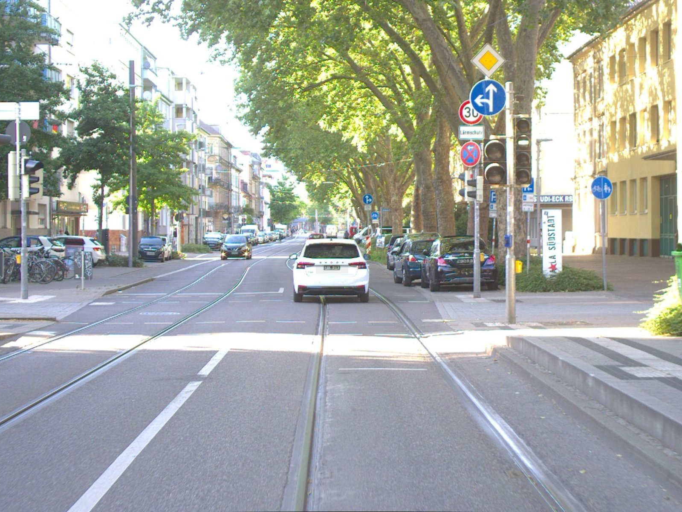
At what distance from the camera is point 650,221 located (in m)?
74.6

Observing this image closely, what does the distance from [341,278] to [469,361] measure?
561 inches

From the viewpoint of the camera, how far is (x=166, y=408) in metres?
12.9

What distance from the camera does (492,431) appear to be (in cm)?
1164

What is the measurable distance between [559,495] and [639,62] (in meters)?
70.5

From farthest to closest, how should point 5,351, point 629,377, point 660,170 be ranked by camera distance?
point 660,170 > point 5,351 > point 629,377

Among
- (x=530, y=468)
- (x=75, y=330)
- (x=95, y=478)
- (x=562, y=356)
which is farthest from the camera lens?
(x=75, y=330)

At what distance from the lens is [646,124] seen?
76392 millimetres

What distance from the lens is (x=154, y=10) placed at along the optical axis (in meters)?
41.9

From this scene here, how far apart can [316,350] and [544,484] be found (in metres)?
10.4

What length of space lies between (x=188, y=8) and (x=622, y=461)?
34.0 metres

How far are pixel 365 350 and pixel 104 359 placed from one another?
353 centimetres

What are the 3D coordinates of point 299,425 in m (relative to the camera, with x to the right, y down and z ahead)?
(-0.33, 1.35, 11.74)

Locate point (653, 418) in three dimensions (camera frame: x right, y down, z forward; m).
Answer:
(2.14, 1.10, 10.02)

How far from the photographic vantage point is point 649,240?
2994 inches

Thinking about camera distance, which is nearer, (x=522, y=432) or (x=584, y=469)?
(x=584, y=469)

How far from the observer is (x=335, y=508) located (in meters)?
8.34

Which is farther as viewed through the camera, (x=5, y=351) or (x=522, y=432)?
(x=5, y=351)

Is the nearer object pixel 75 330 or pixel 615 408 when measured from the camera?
pixel 615 408

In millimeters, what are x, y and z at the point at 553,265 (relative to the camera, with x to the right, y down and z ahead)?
(5514, 240, 37836)

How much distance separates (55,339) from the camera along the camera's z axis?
70.1ft

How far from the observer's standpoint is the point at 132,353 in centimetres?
1903

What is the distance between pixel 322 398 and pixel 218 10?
2799cm
